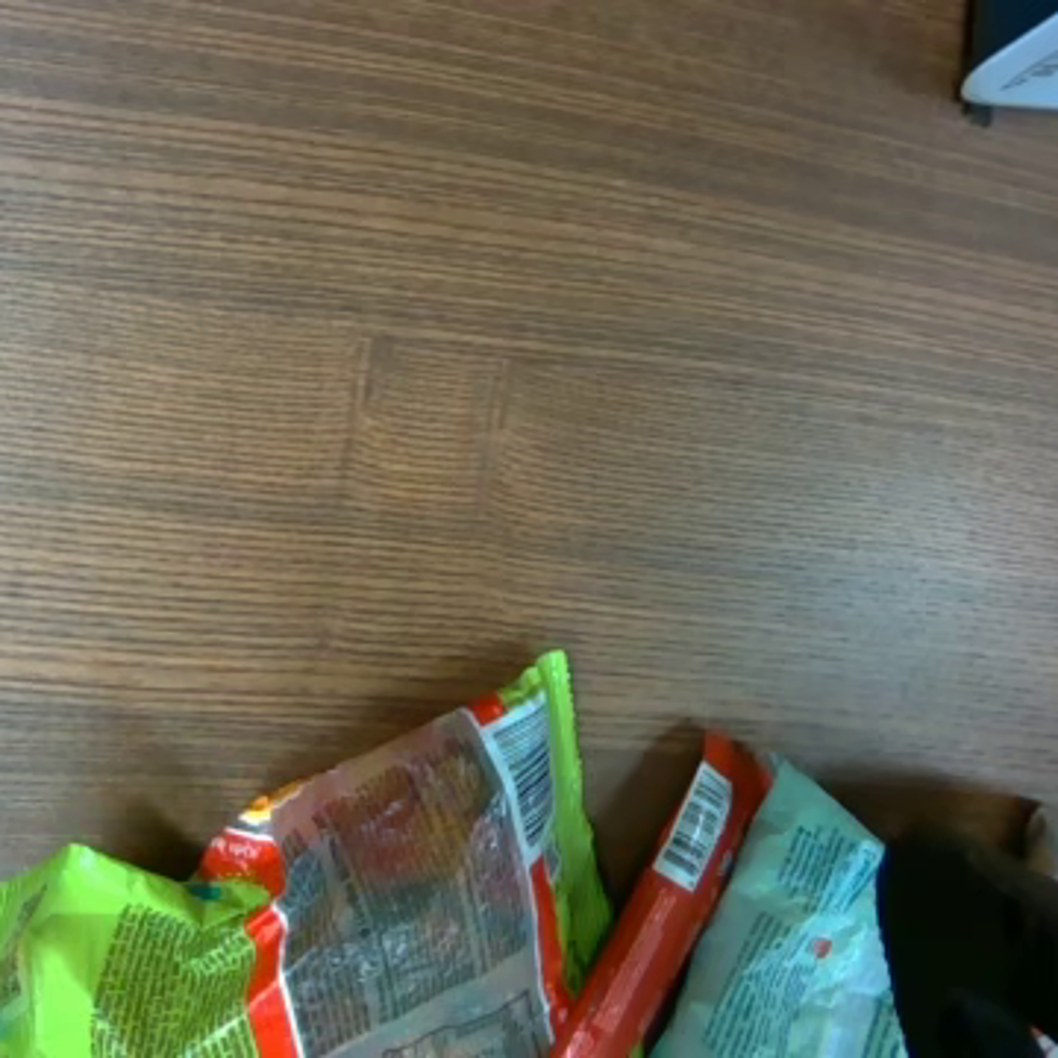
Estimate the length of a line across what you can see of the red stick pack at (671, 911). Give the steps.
True span ≈ 2.0 cm
Edges: (635, 894), (701, 926)
Apparent span = √((701 − 635)² + (926 − 894)²) = 73 px
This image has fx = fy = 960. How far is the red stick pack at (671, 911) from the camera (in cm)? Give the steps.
Distance = focal length × true span / apparent span = 960 × 2.0 / 73 = 26.3 cm
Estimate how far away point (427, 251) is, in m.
0.24
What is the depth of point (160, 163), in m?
0.22
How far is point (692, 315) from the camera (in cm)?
25.3
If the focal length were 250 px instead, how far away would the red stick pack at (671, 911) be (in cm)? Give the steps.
Distance = focal length × true span / apparent span = 250 × 2.0 / 73 = 6.8 cm
